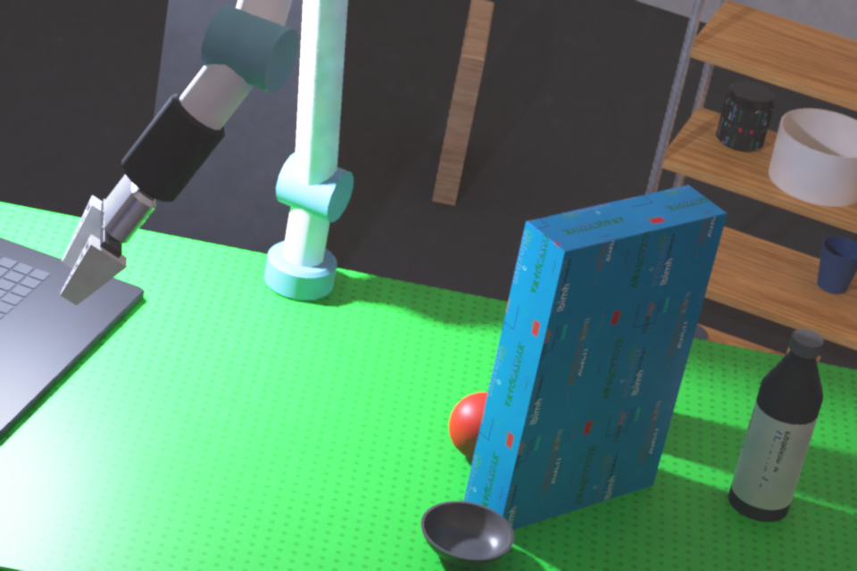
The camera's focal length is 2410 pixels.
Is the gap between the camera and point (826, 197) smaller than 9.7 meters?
yes
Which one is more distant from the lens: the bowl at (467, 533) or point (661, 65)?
point (661, 65)
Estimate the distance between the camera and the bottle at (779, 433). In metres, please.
~2.28 meters
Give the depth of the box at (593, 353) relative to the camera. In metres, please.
~2.18 meters
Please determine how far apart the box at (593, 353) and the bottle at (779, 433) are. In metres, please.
~0.22 meters
